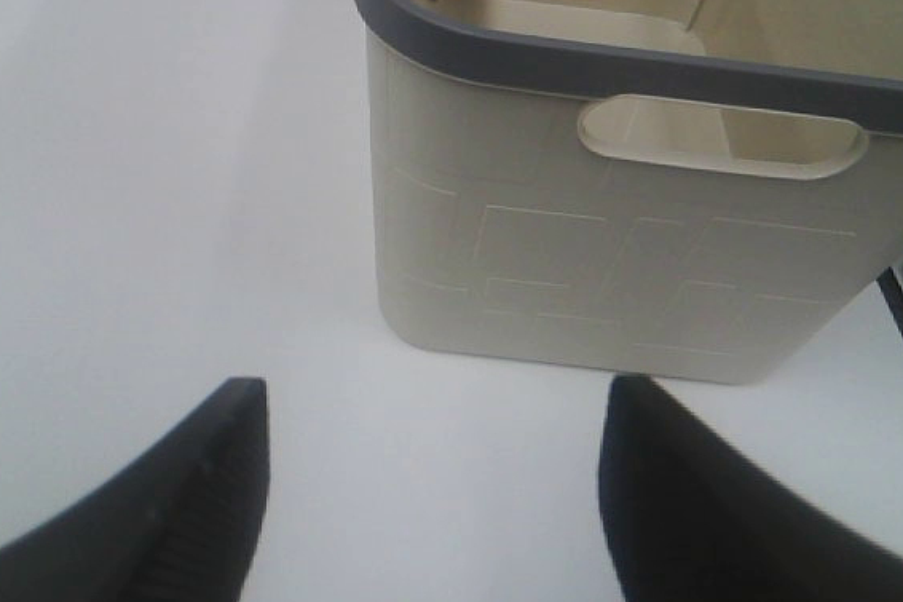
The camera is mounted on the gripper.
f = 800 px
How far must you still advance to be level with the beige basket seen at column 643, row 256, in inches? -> 7.7in.
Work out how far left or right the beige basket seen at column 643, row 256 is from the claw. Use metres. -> 0.088m to the right.
